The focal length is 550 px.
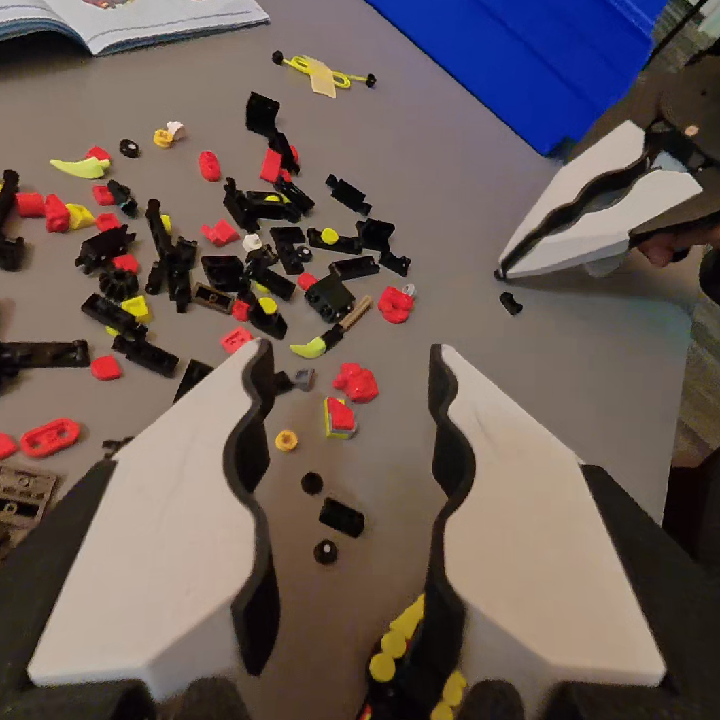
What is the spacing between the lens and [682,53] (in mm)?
3921

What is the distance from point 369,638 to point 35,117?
0.24m

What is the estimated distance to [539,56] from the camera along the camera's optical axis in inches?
16.28

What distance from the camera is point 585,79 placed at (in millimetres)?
408

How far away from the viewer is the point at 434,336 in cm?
27.7

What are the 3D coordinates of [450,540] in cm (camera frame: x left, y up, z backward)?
(-1.3, -2.7, -7.8)

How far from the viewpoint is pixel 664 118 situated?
0.31m

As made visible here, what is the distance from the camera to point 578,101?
16.49 inches

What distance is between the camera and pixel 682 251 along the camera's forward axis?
369mm

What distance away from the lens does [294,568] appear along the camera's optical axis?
0.18 meters

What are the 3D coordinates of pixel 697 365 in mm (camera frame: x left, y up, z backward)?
(-1260, -36, -2037)

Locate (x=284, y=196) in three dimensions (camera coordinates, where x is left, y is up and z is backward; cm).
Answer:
(3.6, 7.7, -27.5)

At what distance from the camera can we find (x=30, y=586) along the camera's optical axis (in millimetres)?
70
